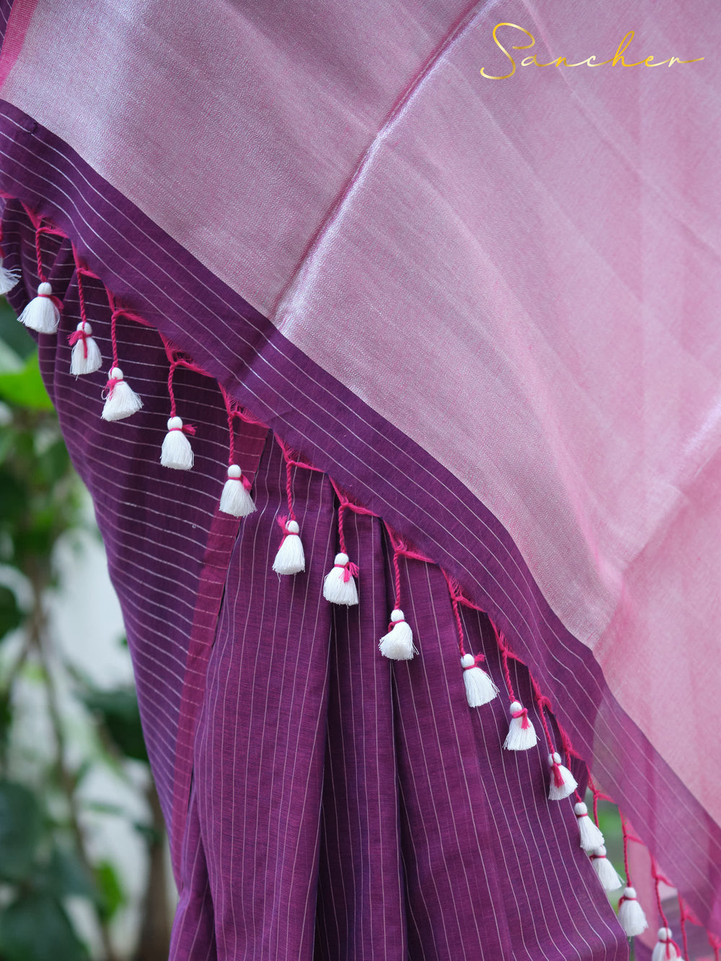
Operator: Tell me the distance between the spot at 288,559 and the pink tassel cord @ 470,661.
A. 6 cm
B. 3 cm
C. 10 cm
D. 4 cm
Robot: C
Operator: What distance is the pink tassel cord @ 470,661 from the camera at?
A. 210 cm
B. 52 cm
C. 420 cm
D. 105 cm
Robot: B
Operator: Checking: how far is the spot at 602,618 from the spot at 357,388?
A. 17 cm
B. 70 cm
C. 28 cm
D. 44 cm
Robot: A
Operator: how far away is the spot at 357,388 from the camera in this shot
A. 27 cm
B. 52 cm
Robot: B
